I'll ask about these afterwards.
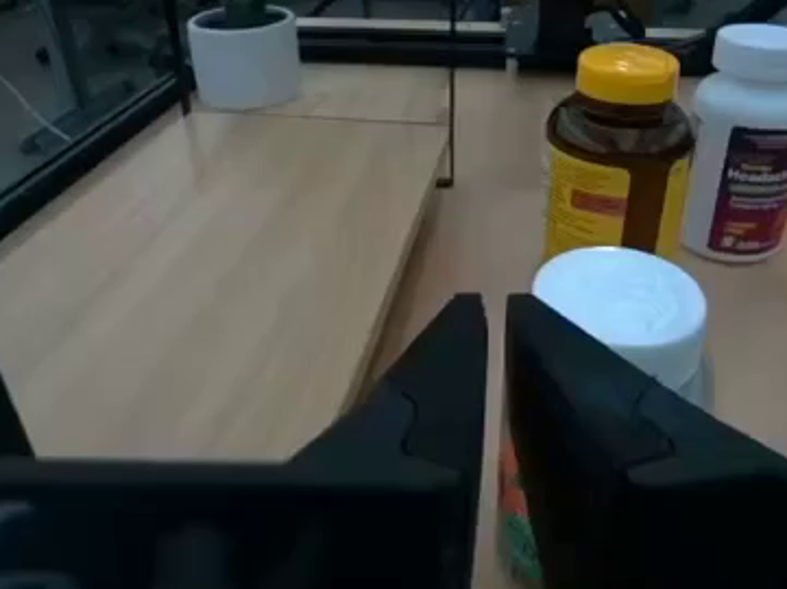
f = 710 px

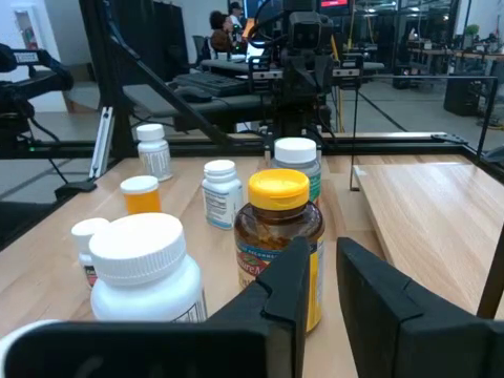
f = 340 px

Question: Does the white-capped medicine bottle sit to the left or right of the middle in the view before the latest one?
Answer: right

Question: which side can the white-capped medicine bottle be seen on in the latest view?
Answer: left

